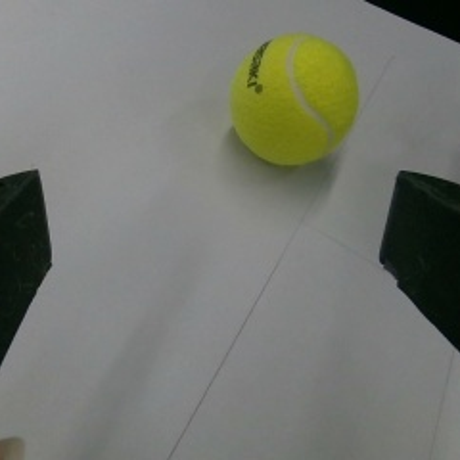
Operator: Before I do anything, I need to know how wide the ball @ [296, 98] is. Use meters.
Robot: 0.061 m.
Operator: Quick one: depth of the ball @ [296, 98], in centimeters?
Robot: 19.1 cm.
